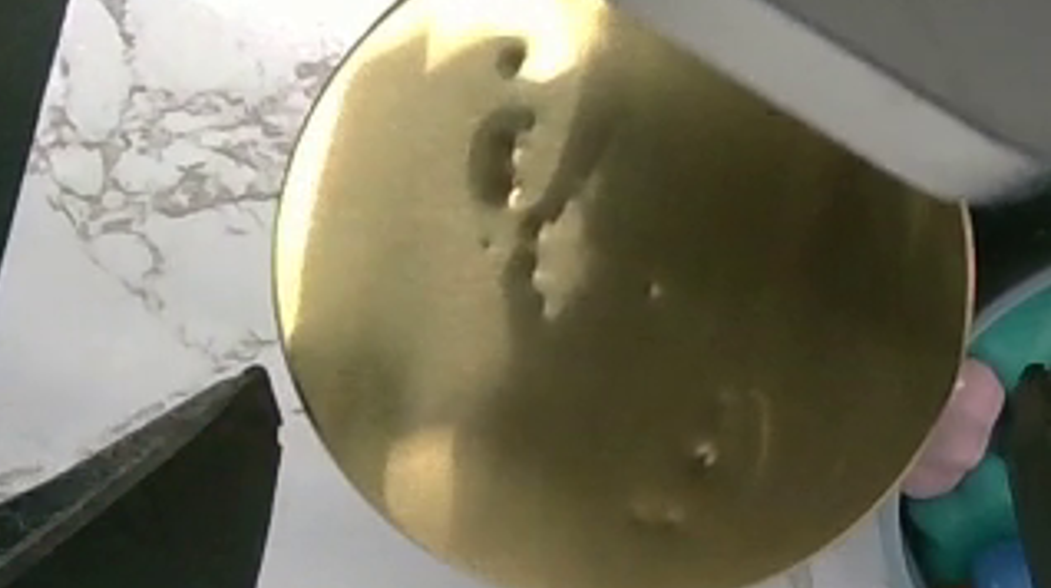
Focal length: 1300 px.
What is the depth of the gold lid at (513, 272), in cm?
15.4
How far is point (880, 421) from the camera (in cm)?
15.3
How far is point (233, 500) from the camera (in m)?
0.136
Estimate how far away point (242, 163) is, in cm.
21.8
